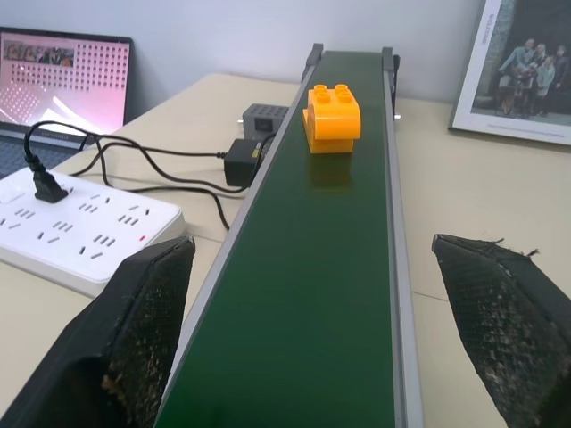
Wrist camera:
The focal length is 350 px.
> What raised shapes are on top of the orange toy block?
round studs
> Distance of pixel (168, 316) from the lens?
7.9 centimetres.
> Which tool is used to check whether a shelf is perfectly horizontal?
a spirit level
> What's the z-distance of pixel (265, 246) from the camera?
19.1 centimetres.
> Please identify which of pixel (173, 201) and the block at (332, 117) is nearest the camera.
The block at (332, 117).
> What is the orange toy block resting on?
a green conveyor belt
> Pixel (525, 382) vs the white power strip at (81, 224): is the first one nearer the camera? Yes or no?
Yes.
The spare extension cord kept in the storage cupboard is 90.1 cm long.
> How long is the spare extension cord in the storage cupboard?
The spare extension cord is 90.1 cm long.
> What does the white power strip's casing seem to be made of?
plastic
